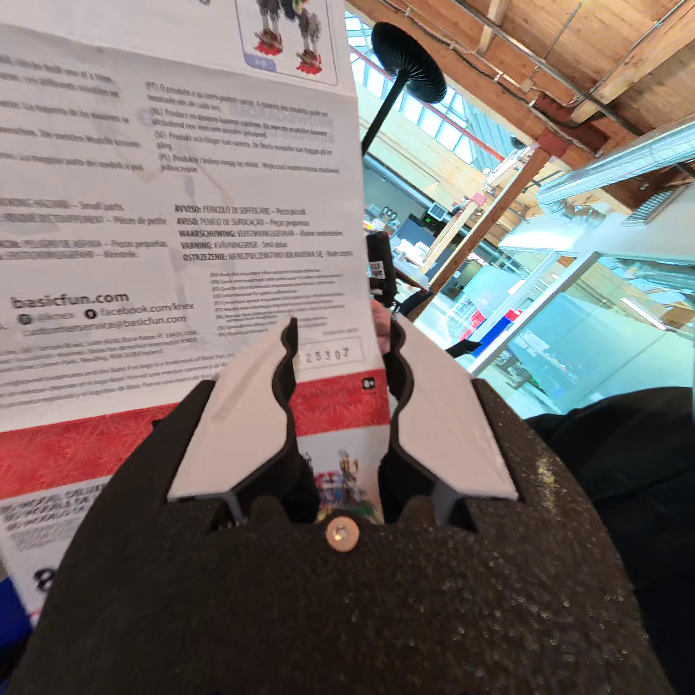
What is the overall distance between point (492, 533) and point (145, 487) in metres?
0.071

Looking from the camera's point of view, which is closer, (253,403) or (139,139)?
(253,403)

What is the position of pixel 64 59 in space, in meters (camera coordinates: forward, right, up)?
(0.107, -0.104, 0.106)

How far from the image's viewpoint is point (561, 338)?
10.525ft

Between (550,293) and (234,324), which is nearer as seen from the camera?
(234,324)

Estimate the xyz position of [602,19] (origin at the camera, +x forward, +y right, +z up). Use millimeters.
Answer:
(2371, 2074, 2672)

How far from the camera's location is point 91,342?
4.90 inches

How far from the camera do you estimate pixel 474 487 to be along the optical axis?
63 millimetres

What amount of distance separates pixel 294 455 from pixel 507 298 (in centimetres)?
564.3

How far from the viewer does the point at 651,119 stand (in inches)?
113.89

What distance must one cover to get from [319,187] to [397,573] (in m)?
0.159

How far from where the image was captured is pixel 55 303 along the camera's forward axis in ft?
0.386

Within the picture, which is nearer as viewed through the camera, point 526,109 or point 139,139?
point 139,139

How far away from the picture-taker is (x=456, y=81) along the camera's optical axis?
11.019ft

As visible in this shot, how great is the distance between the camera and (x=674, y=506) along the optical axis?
26.2 cm

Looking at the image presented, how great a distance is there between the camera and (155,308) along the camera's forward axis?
0.426 feet

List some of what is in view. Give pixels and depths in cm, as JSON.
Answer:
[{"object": "black floor lamp", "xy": [409, 64], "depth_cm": 123.1}]

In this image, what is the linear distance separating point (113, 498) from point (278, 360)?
2.12 inches
